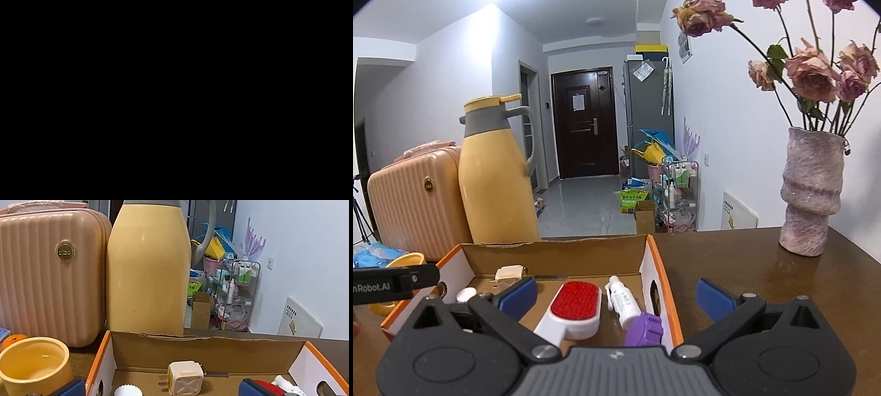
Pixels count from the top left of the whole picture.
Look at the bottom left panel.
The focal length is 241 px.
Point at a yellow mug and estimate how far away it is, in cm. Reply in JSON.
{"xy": [34, 370], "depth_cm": 29.0}
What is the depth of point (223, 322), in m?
2.078
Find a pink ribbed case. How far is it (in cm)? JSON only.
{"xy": [30, 277], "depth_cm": 33.3}
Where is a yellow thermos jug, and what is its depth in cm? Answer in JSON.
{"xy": [149, 258], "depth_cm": 33.5}
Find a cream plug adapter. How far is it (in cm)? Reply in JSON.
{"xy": [185, 379], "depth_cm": 31.0}
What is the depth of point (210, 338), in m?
0.349
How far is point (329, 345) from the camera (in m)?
0.489
